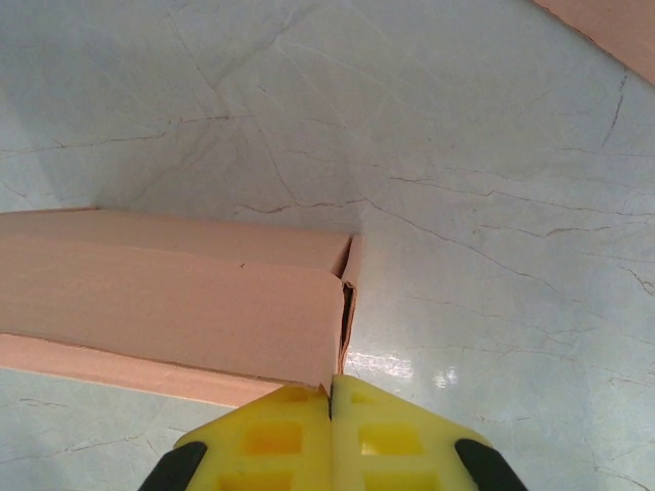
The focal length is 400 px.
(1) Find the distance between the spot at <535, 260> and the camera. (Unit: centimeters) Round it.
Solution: 20
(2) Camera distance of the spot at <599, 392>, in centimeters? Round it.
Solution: 21
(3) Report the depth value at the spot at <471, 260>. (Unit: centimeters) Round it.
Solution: 20
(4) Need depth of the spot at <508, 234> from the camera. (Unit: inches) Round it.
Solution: 8
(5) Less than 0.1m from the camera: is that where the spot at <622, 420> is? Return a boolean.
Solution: False
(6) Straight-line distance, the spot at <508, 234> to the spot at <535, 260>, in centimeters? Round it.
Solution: 2
